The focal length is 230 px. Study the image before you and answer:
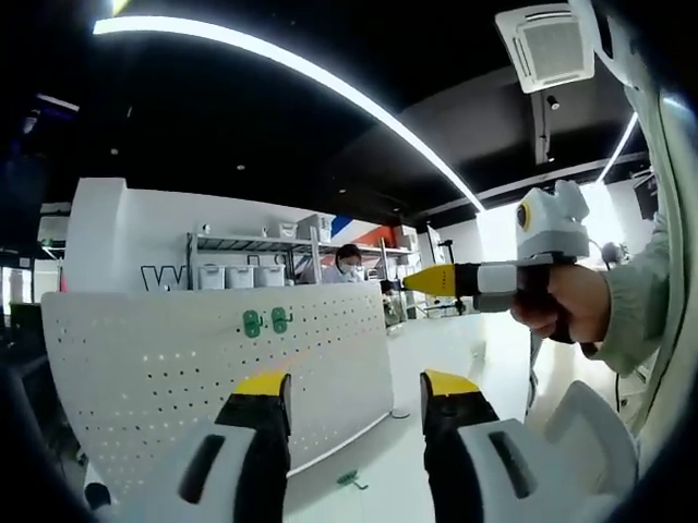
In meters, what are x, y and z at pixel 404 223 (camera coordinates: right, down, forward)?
(1.219, -1.006, 5.402)

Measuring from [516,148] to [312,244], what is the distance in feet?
12.21

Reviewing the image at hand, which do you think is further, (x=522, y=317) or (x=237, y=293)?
(x=237, y=293)

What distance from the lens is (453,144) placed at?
2827 mm

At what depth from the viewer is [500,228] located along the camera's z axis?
15.462 feet

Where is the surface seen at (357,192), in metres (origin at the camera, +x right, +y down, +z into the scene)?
(0.064, -1.251, 3.797)

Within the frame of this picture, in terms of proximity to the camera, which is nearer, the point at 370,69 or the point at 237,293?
the point at 237,293

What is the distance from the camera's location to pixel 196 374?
24.4 cm

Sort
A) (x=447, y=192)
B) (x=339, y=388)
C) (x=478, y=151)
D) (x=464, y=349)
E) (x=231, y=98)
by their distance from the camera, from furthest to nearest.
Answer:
1. (x=447, y=192)
2. (x=478, y=151)
3. (x=231, y=98)
4. (x=464, y=349)
5. (x=339, y=388)

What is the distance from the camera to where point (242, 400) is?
0.07 meters

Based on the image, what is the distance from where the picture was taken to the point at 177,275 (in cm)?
210.4

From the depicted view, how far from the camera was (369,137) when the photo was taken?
2.56 metres

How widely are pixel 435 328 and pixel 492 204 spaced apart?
4.64m

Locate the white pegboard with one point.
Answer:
(164, 360)

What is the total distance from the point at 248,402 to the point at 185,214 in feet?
10.10

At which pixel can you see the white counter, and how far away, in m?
(447, 349), 1.014 m

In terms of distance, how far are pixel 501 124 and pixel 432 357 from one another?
3.26m

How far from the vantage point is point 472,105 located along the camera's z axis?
79.11 inches

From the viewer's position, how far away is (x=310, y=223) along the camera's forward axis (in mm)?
3162
